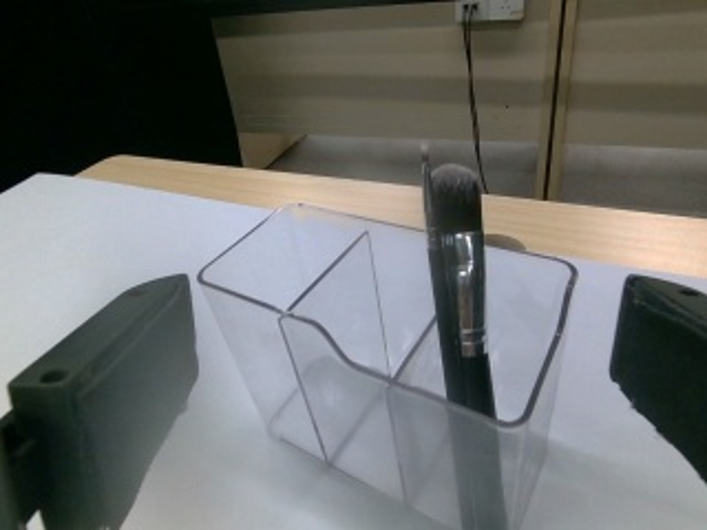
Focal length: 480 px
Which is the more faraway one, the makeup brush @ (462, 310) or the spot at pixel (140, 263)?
The spot at pixel (140, 263)
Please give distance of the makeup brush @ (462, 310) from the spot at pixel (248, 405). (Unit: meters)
0.142 m
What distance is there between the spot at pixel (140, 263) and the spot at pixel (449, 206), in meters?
0.298 m
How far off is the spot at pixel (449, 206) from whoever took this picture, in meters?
0.170 m
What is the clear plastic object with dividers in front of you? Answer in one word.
Organizer
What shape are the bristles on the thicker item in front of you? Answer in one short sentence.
The bristles form a dense tuft with a rounded, domed top.
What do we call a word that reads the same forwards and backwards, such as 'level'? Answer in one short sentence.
A word like that is called a palindrome.
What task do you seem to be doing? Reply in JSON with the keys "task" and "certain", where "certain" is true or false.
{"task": "placing items into a container or picking them out of it", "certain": false}
